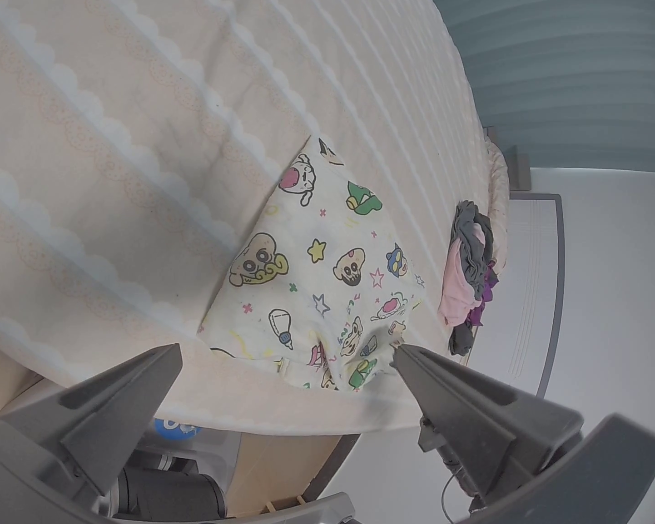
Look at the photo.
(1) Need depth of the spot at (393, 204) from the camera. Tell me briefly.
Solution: The camera is separated from the spot at (393, 204) by 36.8cm.
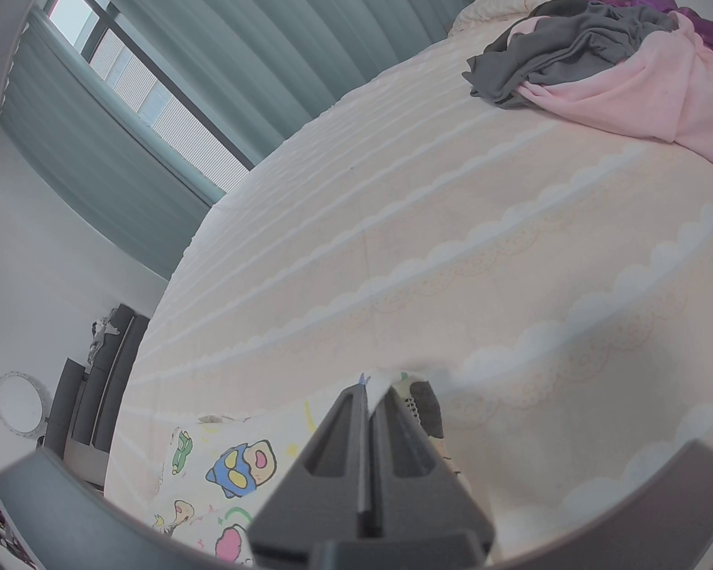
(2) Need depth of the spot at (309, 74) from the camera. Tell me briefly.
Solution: The camera is separated from the spot at (309, 74) by 94.6cm.
